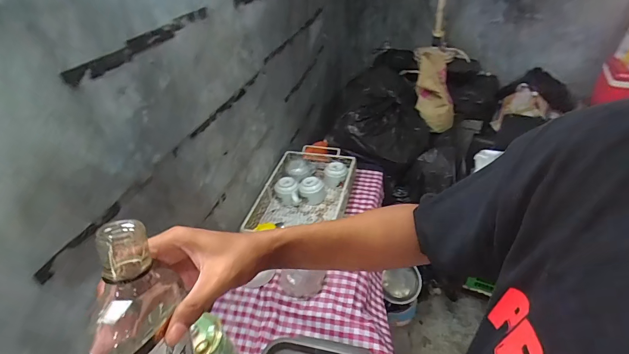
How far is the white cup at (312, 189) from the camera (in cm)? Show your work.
Endpoints: (312, 176), (312, 205)
Real size ≈ 9.4 cm
Size in the image = 205 - 176 = 29 px
Focal length ≈ 330 px
Depth = focal length · real size / size in the image = 330 · 9.4 / 29 = 107.0 cm
